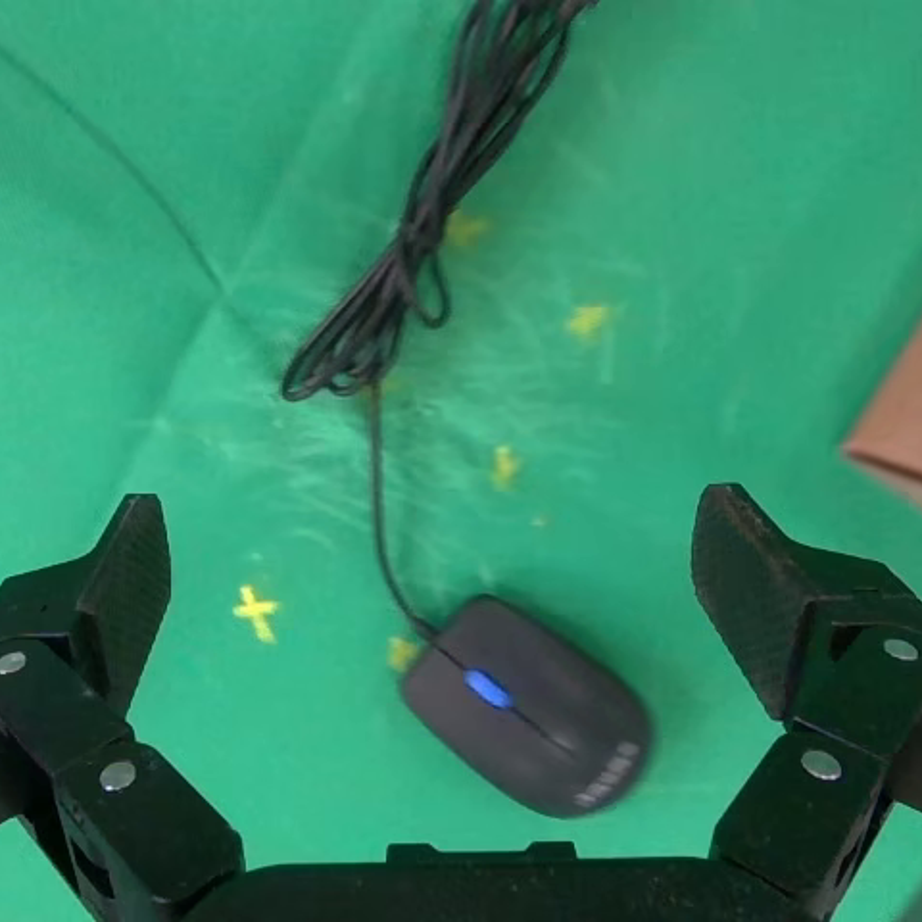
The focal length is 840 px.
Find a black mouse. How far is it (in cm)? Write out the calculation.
Position in the image: (527, 707)
Edges: (483, 776), (578, 649)
Size in pixels = sqrt((578 - 483)**2 + (776 - 649)**2) = 159 px
Actual size ~ 6.1 cm
Distance = focal length * actual size / size in pixels = 840 * 6.1 / 159 = 32.2 cm
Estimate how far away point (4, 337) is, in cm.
25.0
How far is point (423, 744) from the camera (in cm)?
32.4
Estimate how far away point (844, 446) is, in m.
0.33
